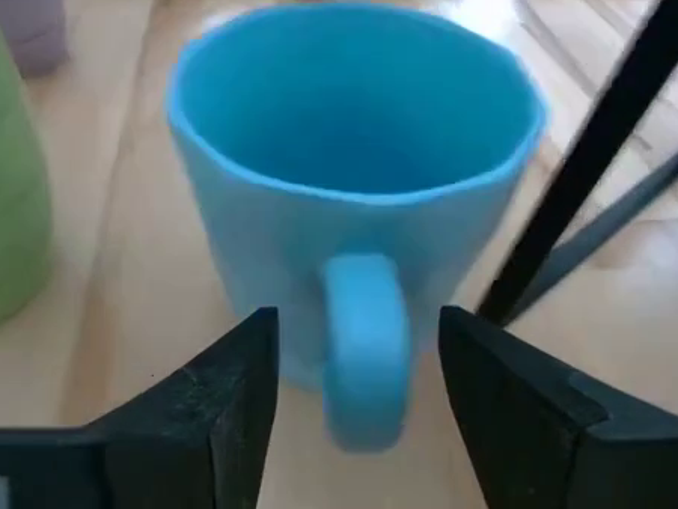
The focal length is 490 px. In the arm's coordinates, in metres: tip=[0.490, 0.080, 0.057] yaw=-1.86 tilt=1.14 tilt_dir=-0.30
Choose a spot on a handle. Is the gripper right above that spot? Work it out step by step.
Handle: at (365, 342)
Going straight down, the gripper lands at: (365, 323)
Error right in the picture ~ -0.003 m
Error up in the picture ~ -0.015 m
Picture right, in the arm's axes = (cos(yaw), sin(yaw)) = (cos(-1.86), sin(-1.86)) = (-0.285, -0.958)
Picture up, in the arm's axes = (-sin(yaw), cos(yaw)) = (0.958, -0.285)
Move = error right * picture right + error up * picture up = -0.003 * (-0.285, -0.958) + (-0.015) * (0.958, -0.285) = (-0.014, 0.007) m
New position = tip + move = (0.490, 0.080) + (-0.014, 0.007) = (0.476, 0.087) m
Distance to move = sqrt((-0.014)**2 + 0.007**2) = 0.016 m
Lined up (within 0.02 m)? 0.016 < 0.02, so yes
